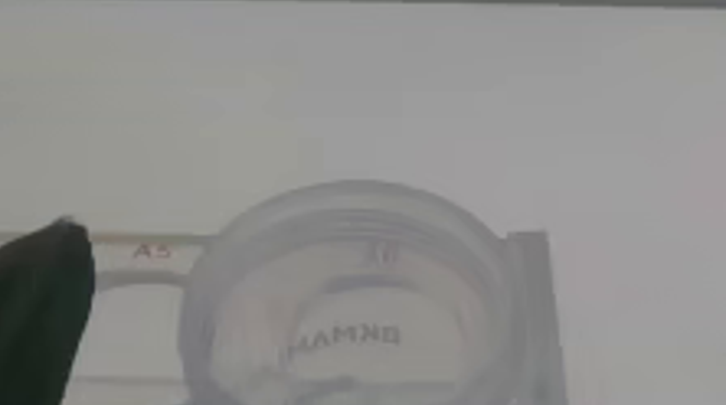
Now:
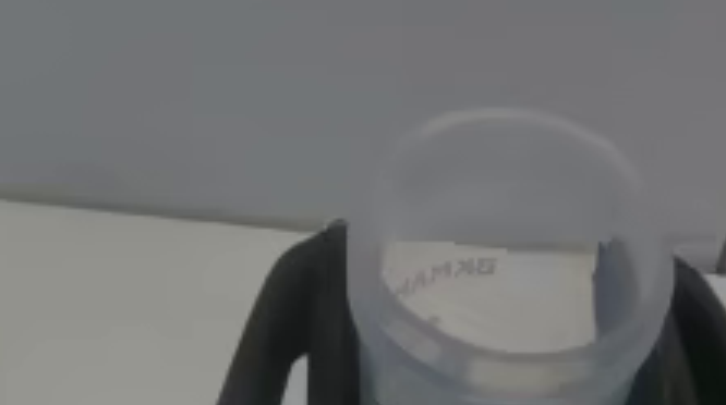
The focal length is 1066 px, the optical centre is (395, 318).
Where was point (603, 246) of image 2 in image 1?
moved
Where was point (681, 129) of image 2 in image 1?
out of view
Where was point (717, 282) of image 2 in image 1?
out of view
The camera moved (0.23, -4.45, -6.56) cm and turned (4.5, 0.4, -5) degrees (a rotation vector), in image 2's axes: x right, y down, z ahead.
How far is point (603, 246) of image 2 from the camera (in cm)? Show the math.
Same point in image 1: it moved, so can't triangulate
Depth ≈ 11.7 cm
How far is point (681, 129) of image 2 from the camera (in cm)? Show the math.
Same point in image 1: out of view, so can't triangulate
Depth ≈ 37.4 cm
